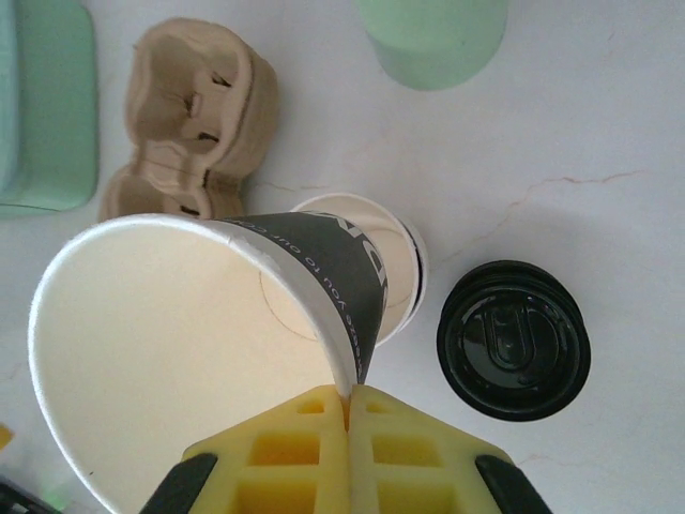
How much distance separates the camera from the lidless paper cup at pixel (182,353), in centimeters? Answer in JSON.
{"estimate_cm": 14.1}
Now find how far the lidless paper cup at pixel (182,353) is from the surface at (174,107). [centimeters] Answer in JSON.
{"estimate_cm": 26.6}
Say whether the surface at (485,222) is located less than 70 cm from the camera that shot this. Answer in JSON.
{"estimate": true}
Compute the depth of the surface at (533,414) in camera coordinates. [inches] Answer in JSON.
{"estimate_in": 10.1}
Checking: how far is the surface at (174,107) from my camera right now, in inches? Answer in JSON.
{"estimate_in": 13.5}
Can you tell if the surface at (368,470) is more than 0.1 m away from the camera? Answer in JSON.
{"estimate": false}
